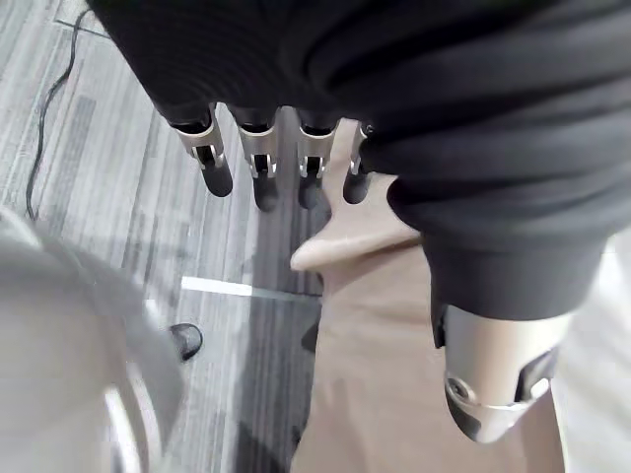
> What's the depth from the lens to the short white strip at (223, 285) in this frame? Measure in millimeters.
571 millimeters.
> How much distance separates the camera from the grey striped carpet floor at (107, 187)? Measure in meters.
0.543 meters.
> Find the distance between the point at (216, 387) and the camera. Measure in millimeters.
522 millimeters.
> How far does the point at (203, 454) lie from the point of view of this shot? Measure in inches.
19.4 inches.
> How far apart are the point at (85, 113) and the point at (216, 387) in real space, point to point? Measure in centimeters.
55.8 centimeters.
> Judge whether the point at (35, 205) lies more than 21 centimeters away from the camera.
Yes.
